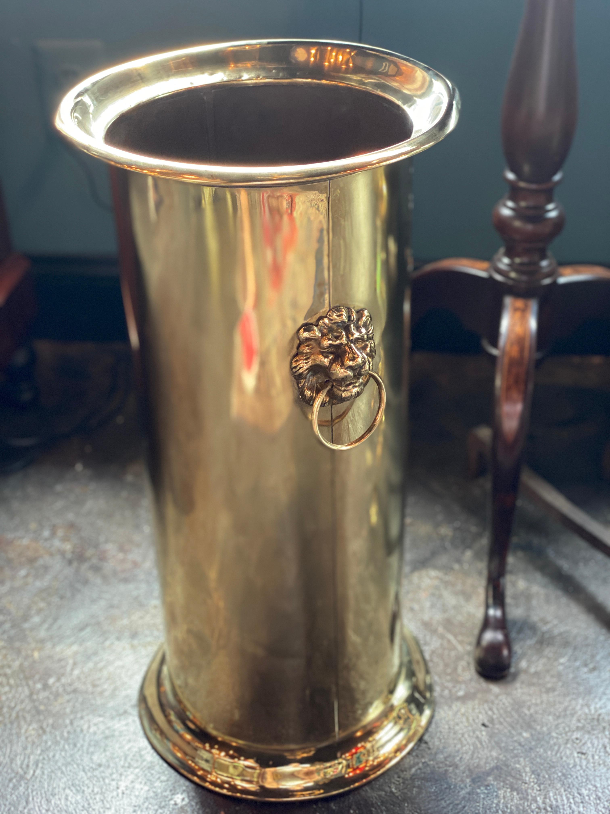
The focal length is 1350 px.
Ranking the wooden table leg at (507, 471) and the flared brass rim at (260, 66) by distance from the camera, which comes out farther?

wooden table leg

From this vantage point, how far off is the brass base ring at (288, 762)? Report lengths in m. Leave out the unit.

1.057

Is the point at (78, 354) in excess of 0.9 m from the lens? Write 1 for yes and 0 for no.

1

What's the camera's distance to the point at (338, 666)? Report lengths in m. Leave out the unit.

1.047

Q: distance between the wooden table leg at (507, 471) and the brass base ring at (288, 762)? Report lengths in m. Leave out the unit.

0.312

How far from the flared brass rim at (260, 66) is the point at (453, 354)? Report lengths in m. Leave out the unit.

0.660

